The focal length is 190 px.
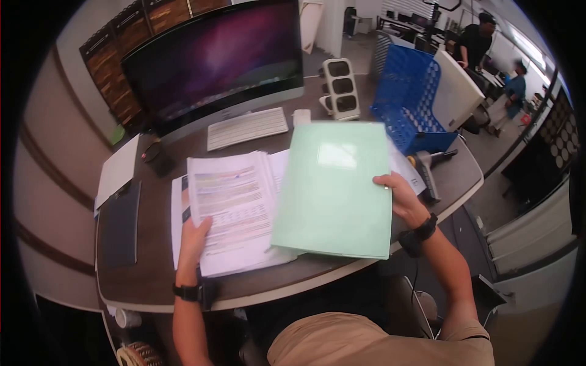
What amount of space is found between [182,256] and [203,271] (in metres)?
0.058

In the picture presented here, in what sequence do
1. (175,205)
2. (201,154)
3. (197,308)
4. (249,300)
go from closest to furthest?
(197,308) → (249,300) → (175,205) → (201,154)

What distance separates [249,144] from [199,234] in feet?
1.152

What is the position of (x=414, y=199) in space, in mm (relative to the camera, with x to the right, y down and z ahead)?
(243, 17, 342)

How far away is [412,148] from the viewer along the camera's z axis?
0.489 m

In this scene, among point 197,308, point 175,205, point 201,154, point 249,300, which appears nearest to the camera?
point 197,308

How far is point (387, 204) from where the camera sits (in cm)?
36.0

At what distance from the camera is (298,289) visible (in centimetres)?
39.7

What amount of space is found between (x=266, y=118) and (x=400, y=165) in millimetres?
484

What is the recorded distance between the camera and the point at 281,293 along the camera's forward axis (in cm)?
39.0

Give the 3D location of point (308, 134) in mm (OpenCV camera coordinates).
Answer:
(21, -146, 465)

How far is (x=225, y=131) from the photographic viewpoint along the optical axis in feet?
1.965

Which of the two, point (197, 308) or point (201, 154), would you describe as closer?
point (197, 308)

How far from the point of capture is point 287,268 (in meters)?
0.404

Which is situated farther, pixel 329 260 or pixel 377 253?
pixel 329 260

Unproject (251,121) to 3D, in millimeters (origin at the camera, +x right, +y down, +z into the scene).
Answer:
(-173, -251, 620)

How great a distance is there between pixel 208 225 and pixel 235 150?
296 mm

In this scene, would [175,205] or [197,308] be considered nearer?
[197,308]

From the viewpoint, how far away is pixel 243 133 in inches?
23.52

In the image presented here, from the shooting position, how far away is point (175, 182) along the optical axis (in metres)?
0.513

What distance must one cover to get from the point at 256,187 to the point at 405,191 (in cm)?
35.5

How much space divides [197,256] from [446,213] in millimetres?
727

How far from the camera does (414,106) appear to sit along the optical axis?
566 millimetres
